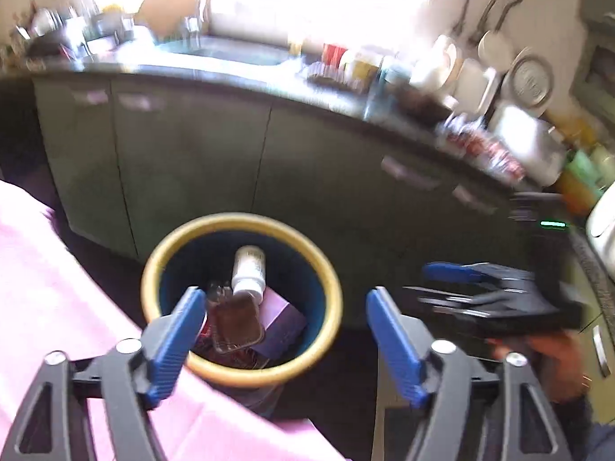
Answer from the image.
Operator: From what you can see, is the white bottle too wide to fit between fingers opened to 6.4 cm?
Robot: no
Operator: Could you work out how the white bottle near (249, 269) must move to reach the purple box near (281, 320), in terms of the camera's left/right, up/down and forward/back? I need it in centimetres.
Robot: 4.4 to the right, 6.0 down, 2.9 back
